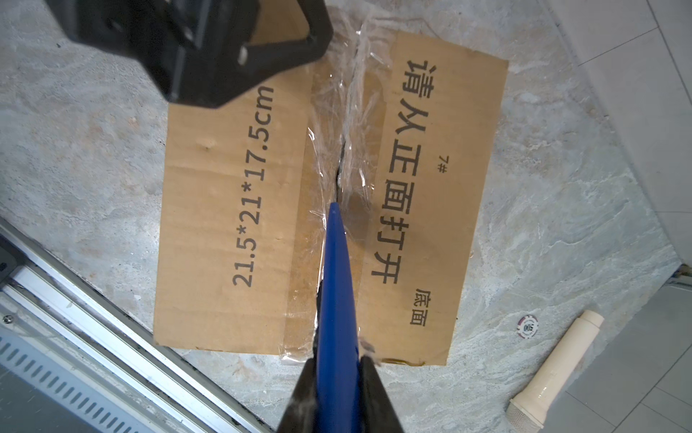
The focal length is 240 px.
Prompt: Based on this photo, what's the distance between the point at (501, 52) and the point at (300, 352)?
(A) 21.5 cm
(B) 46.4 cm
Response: (B) 46.4 cm

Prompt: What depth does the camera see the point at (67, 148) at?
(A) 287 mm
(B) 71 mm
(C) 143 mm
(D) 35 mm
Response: (A) 287 mm

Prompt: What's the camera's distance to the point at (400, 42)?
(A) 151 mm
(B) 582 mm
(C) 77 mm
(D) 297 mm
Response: (A) 151 mm

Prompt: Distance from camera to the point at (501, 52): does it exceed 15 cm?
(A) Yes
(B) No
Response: (A) Yes

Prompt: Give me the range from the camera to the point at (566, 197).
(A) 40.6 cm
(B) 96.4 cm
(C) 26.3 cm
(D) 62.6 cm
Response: (A) 40.6 cm

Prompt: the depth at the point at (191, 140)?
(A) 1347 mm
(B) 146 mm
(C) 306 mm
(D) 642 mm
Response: (B) 146 mm

